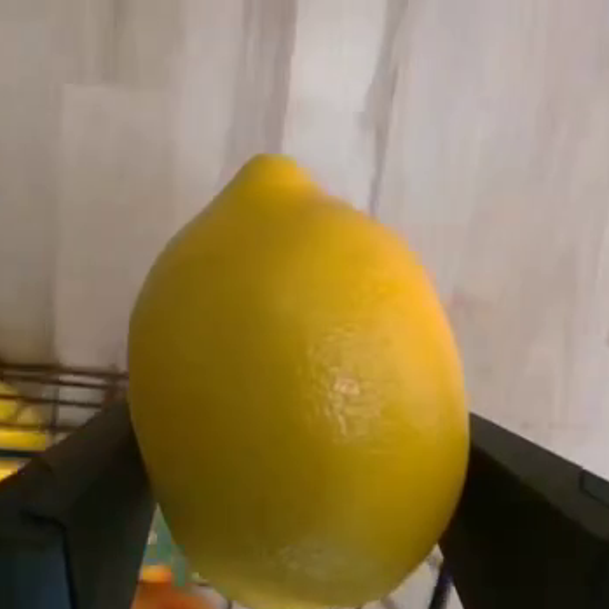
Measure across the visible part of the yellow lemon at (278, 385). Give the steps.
Physical size ≈ 4.6 cm
Opposite edges: (127, 405), (461, 362)
Size in the image = sqrt((461 - 127)^2 + (405 - 362)^2) = 337 px
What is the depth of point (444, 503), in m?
0.076
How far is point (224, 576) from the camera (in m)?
0.076
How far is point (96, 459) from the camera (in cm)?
7.4
